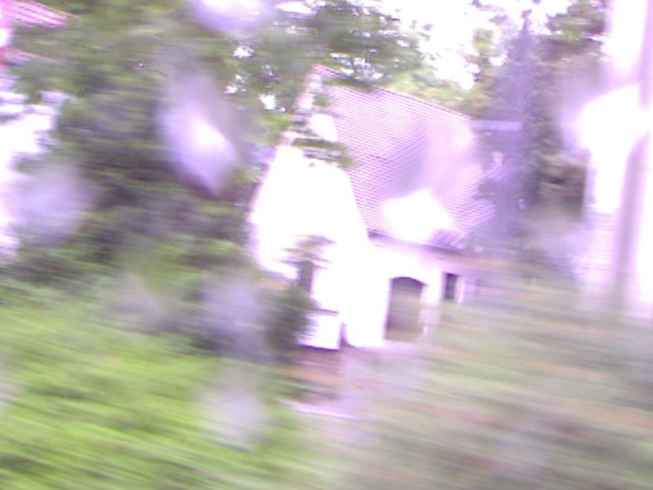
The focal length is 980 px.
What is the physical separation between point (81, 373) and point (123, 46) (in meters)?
4.09

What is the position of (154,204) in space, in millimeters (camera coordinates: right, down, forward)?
(-1082, -244, 6662)

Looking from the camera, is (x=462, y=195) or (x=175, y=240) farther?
(x=462, y=195)

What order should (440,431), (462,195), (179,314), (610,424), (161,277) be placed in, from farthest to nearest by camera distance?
(462,195), (440,431), (161,277), (179,314), (610,424)

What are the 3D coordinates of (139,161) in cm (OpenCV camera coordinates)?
(-117, -50, 665)

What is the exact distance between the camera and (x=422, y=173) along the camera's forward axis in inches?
1516

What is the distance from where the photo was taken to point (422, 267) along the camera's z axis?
36.0 metres

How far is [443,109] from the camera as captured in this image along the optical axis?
49.4 meters

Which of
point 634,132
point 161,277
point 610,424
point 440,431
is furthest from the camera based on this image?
point 440,431

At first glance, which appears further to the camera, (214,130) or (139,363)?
(214,130)

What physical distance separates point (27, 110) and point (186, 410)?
18.1ft

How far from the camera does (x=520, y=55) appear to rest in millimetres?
3836

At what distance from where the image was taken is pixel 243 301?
6208 mm

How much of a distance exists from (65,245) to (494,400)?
4.85 metres

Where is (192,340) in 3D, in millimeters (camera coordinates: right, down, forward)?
(-772, 550, 6016)

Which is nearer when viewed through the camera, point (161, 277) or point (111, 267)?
point (111, 267)

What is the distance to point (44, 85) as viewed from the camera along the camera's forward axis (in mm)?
8507

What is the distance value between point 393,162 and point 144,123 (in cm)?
3161

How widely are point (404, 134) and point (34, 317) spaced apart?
34.8 meters

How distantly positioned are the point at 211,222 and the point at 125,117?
915 mm

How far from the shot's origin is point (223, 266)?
6.26 meters

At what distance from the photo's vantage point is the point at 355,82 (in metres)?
8.30

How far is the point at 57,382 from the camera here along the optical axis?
13.0 feet
